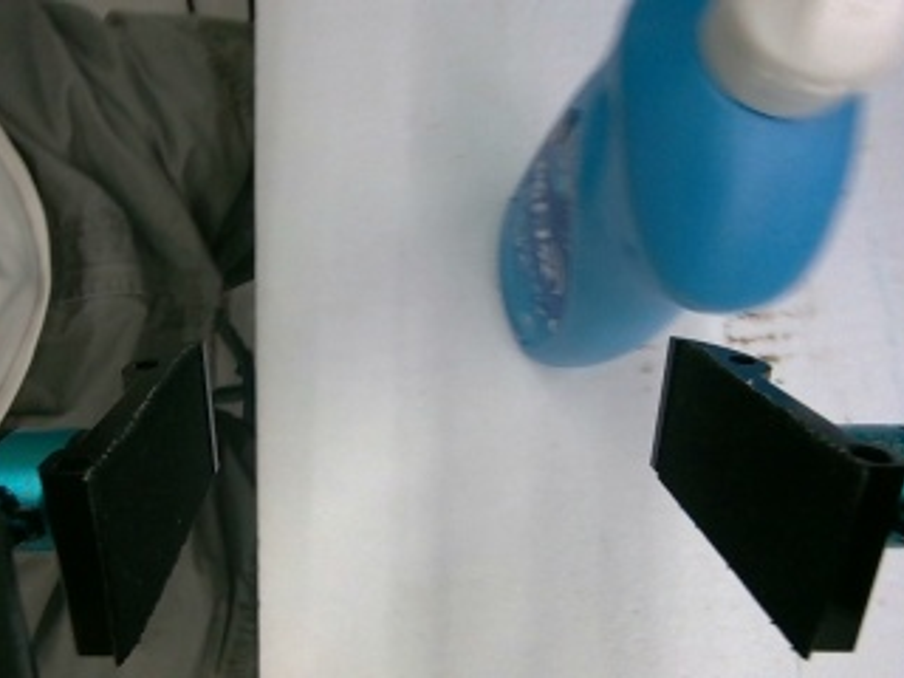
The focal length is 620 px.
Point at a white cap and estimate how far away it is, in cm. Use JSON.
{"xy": [795, 52], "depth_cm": 11.3}
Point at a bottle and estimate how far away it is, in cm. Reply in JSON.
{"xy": [670, 207], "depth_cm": 13.5}
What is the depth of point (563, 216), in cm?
18.9
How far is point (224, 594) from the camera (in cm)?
30.7
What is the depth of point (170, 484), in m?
0.09
